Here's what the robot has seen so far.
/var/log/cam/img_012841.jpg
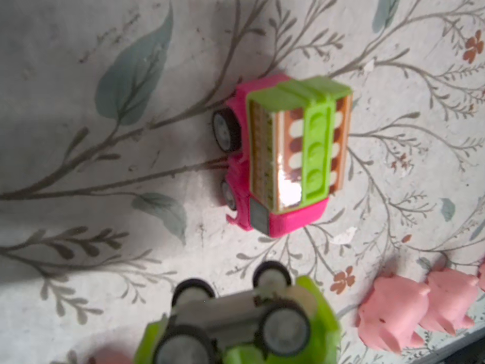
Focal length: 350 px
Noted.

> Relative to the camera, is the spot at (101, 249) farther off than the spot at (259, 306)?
Yes.
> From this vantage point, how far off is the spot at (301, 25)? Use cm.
11.2 cm.
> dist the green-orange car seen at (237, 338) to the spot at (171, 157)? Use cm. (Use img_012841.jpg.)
5.4 cm.
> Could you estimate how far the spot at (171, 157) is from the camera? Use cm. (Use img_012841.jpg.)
10.9 cm.
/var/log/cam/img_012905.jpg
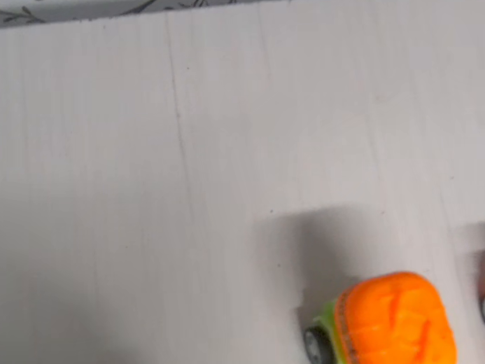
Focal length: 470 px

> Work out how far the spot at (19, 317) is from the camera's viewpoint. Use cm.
14.1 cm.
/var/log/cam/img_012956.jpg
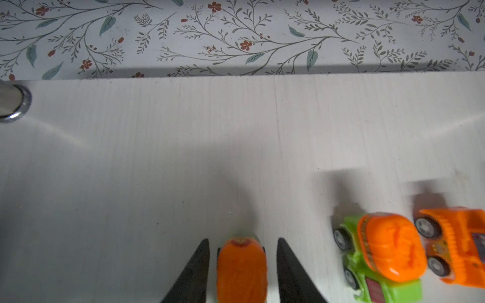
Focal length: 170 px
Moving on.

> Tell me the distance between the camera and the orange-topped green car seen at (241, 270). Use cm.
8.0 cm.
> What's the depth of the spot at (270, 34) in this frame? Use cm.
23.8 cm.
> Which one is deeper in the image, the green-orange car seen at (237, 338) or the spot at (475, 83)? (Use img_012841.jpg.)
The spot at (475, 83).
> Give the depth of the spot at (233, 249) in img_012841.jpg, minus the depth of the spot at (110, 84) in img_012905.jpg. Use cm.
-3.4 cm.
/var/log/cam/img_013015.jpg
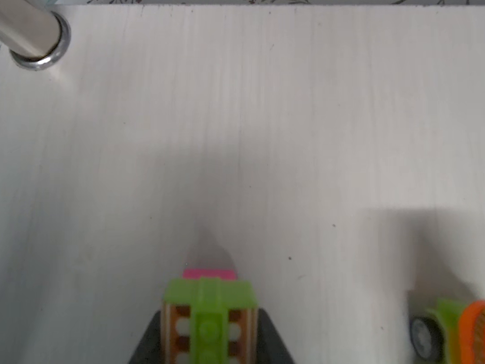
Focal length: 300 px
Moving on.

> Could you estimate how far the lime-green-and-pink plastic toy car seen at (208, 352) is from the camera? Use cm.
8.0 cm.
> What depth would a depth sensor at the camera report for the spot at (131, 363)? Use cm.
7.3 cm.
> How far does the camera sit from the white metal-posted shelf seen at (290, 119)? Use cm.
13.3 cm.
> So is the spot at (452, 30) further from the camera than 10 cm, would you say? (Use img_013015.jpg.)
Yes.
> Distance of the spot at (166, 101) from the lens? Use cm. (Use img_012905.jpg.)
17.6 cm.
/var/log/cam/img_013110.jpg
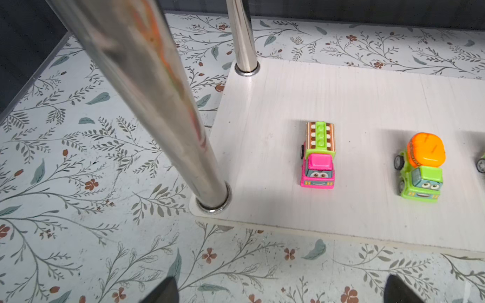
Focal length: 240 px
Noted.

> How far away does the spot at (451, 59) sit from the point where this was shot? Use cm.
35.8 cm.
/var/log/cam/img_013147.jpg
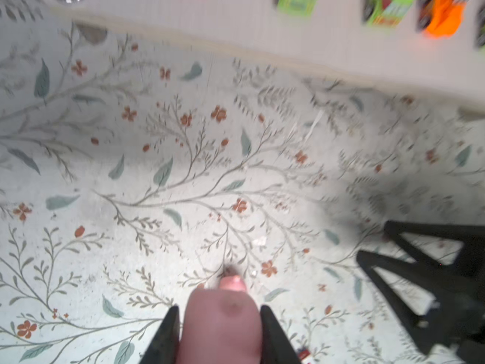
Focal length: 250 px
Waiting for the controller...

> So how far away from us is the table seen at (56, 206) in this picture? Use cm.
22.5 cm.
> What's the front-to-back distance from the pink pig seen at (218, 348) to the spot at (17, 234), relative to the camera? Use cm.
13.9 cm.
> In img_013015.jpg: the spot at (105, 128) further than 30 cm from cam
No.
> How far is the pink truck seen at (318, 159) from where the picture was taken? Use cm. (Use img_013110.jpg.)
18.8 cm.
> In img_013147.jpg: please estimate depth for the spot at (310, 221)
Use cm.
29.8 cm.
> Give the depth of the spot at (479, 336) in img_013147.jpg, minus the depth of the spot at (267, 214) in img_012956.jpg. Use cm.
5.9 cm.
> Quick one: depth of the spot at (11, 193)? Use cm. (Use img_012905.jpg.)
15.4 cm.
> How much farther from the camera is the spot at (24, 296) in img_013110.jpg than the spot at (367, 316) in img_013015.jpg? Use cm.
13.8 cm.
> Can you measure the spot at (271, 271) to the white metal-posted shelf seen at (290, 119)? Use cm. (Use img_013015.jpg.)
5.9 cm.
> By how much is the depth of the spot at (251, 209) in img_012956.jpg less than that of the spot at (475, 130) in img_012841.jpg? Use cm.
7.4 cm.
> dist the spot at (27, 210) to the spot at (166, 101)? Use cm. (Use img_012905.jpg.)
6.2 cm.
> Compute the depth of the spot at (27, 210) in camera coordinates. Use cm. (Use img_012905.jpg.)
15.3 cm.
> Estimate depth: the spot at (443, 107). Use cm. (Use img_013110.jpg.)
23.5 cm.
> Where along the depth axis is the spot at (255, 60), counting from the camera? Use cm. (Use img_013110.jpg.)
28.6 cm.
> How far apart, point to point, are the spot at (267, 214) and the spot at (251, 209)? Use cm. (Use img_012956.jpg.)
1.2 cm.
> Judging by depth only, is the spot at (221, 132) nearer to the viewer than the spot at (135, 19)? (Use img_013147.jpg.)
No.
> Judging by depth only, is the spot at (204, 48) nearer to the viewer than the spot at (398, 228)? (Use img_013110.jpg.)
No.
